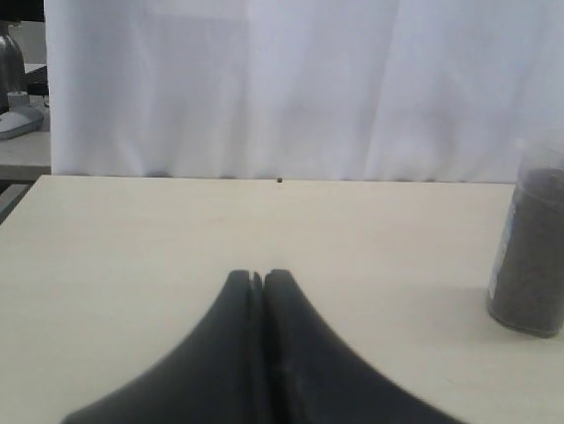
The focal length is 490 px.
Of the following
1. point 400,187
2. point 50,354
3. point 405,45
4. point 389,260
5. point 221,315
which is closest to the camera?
point 221,315

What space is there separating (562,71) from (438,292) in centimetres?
38.0

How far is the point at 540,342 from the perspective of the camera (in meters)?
0.432

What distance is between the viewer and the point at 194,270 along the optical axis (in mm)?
488

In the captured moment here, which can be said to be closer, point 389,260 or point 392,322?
point 392,322

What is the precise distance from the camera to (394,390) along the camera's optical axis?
0.069 meters

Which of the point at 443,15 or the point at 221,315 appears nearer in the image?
the point at 221,315

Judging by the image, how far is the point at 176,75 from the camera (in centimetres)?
60.8

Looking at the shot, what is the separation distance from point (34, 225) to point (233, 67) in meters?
0.299

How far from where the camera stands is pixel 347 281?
48.8 cm

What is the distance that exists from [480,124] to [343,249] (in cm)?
29.5

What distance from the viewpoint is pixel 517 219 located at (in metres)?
0.411

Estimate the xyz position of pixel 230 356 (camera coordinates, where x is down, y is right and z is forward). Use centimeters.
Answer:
(2.2, -0.8, 7.6)

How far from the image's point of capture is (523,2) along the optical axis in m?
0.608

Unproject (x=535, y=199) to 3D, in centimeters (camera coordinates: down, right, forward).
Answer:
(-1.0, 19.7, 39.1)

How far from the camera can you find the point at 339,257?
525 mm

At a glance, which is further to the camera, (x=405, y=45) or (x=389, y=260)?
(x=405, y=45)

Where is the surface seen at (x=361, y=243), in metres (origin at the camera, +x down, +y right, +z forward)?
(0.035, 0.088, 0.552)

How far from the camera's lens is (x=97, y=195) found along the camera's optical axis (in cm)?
61.8

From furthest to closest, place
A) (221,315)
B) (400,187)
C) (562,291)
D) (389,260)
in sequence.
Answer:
(400,187) > (389,260) > (562,291) > (221,315)

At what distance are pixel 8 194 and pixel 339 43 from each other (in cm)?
70.3

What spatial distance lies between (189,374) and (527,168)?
0.394 meters

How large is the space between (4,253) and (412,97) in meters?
0.516
